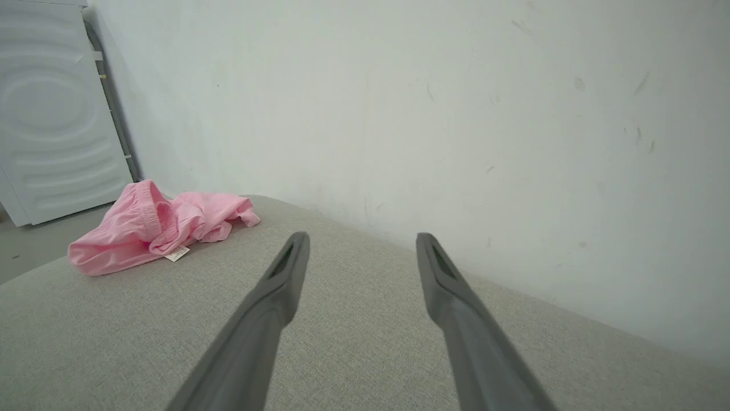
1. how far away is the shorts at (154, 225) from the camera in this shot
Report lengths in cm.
~38.0 cm
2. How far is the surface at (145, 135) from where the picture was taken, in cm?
~126.1 cm
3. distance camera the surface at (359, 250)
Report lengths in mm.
~428 mm
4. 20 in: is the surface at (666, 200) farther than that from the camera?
No
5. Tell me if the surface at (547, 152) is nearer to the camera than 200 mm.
No
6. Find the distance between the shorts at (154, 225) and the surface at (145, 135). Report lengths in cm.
~117.7 cm
